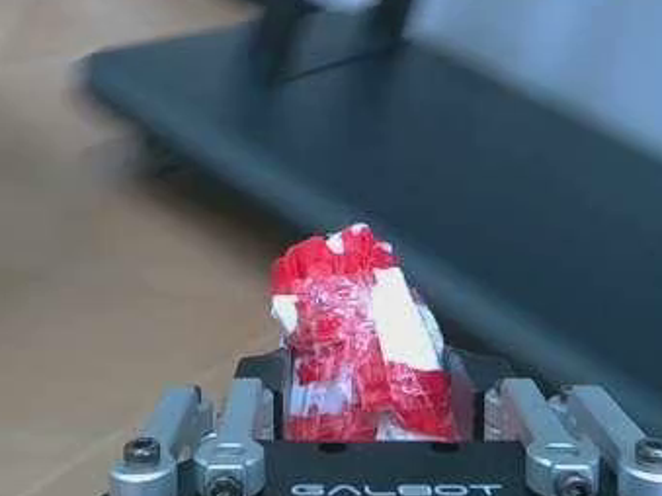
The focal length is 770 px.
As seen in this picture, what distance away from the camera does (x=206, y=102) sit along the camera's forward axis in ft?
1.999

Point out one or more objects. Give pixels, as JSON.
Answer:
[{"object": "crumpled red-and-white wrapper", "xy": [356, 354]}]

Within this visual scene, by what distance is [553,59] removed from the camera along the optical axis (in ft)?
2.707

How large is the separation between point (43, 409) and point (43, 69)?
46.0 centimetres

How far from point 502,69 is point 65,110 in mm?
473

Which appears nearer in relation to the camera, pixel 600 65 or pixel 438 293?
pixel 438 293

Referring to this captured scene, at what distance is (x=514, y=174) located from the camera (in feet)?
2.176

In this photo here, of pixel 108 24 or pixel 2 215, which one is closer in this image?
pixel 2 215

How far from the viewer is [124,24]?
93.3cm

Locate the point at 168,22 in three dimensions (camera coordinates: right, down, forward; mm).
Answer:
(-211, -294, 978)

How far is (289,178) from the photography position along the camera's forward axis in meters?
0.547

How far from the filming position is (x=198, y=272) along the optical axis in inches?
22.97

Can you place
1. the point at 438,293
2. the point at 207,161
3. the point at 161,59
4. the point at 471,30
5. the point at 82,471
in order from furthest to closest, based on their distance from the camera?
1. the point at 471,30
2. the point at 161,59
3. the point at 207,161
4. the point at 438,293
5. the point at 82,471

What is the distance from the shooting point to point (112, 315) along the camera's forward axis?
519mm

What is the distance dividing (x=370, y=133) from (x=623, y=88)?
12.73 inches

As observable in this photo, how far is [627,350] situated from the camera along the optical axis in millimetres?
488

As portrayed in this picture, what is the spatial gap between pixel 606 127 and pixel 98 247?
0.540m

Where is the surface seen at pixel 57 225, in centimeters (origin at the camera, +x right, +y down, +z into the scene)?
(-20.8, -1.8, 58.0)
